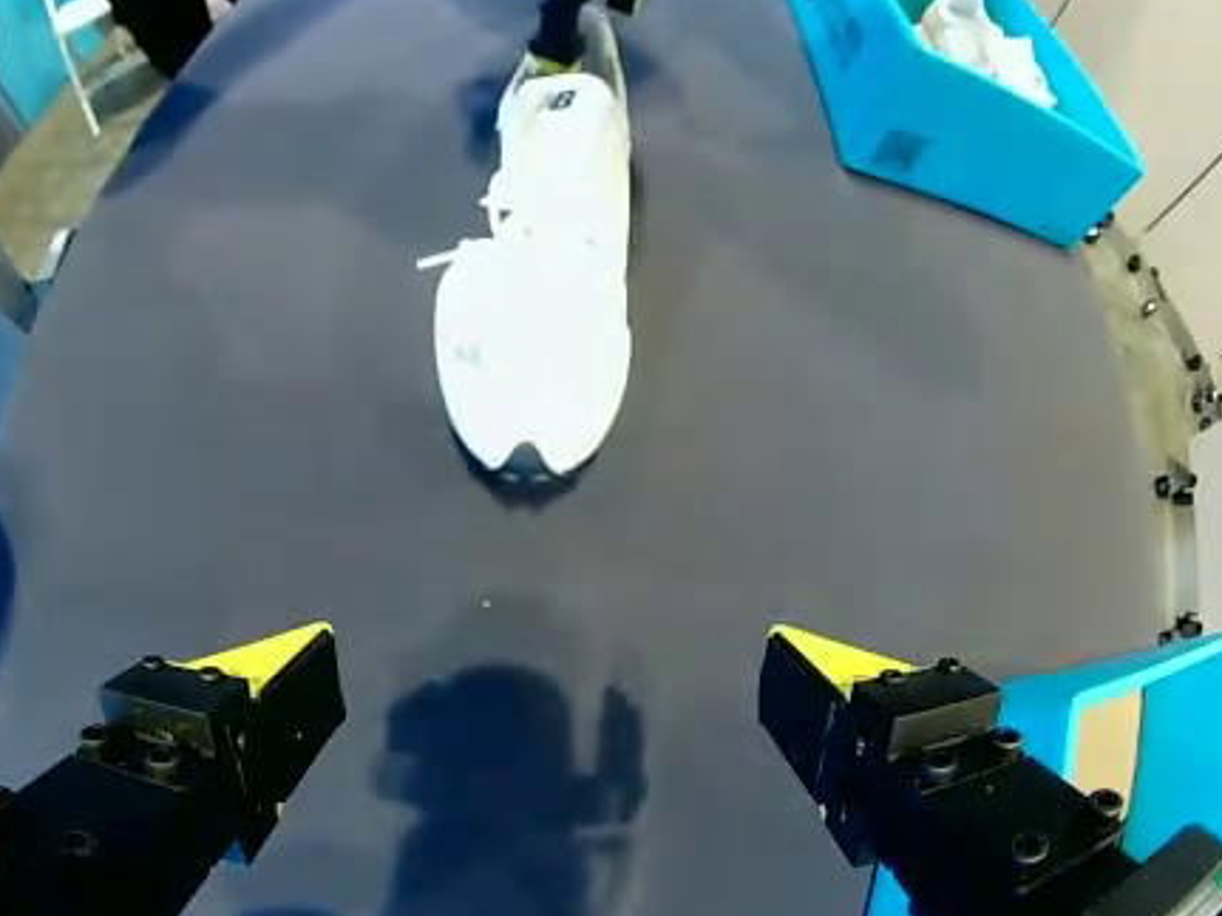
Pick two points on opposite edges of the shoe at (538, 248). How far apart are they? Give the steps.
Physical span ~ 8.7 cm
Opposite edges: (457, 249), (627, 247)
Span in the image = sqrt((627 - 457)**2 + (249 - 247)**2) = 170 px
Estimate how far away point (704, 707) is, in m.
0.284
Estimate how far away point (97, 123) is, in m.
1.453
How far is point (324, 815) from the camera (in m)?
0.250
